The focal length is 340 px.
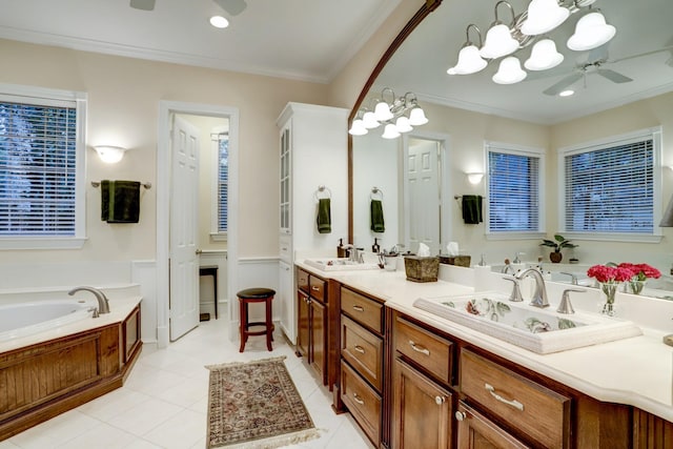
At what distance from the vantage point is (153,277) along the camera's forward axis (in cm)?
334

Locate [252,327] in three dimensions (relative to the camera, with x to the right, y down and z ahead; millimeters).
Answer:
(-907, 1118, 3680)

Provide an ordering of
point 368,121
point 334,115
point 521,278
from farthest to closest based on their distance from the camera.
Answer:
point 334,115 → point 368,121 → point 521,278

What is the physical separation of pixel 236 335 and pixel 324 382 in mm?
1568

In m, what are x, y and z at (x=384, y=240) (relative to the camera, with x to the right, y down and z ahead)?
(0.39, 0.13, 2.74)

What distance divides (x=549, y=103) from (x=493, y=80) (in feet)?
1.10

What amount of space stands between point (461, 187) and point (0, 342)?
2.89 m

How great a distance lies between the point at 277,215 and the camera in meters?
3.75

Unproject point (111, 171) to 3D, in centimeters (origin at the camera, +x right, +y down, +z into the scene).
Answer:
(-213, -50, 322)

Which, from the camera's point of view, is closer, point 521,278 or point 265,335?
point 521,278

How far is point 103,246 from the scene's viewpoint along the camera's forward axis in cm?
321

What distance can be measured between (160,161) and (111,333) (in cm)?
165

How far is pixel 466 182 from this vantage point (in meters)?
1.90

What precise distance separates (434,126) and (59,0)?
295 centimetres

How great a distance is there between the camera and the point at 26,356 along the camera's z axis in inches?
81.2

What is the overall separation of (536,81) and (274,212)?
2.78 meters

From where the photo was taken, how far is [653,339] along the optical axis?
1.05m

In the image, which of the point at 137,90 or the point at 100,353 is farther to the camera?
the point at 137,90

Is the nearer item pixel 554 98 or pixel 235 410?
pixel 554 98

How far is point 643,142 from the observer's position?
118 centimetres

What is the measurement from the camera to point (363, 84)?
3.05 meters

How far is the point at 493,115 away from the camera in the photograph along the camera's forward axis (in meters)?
1.73

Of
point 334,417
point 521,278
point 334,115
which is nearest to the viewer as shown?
point 521,278
